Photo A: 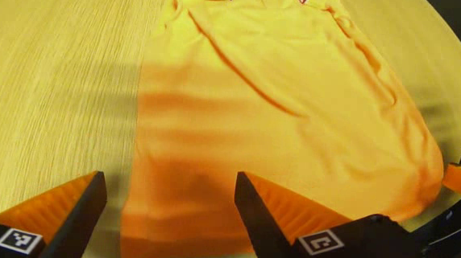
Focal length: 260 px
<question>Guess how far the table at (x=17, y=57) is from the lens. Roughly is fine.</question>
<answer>Around 219 millimetres</answer>
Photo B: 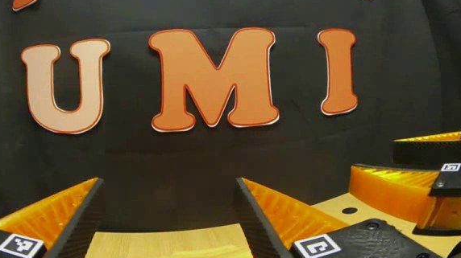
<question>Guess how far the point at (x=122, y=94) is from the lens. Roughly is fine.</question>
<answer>Around 686 millimetres</answer>
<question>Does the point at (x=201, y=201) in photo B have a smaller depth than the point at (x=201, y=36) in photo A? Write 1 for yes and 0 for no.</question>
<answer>0</answer>
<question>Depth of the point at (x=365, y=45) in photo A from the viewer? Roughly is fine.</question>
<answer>Around 320 millimetres</answer>
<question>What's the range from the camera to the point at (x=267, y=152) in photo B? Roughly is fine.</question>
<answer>Around 829 millimetres</answer>
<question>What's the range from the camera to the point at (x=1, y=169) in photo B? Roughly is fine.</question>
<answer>Around 631 millimetres</answer>
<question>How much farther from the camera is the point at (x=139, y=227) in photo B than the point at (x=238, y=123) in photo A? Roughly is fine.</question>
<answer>540 millimetres</answer>
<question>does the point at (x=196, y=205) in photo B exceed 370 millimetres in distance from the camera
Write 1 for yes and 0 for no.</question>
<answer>1</answer>
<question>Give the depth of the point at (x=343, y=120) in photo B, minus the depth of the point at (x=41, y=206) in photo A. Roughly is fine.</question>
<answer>754 millimetres</answer>
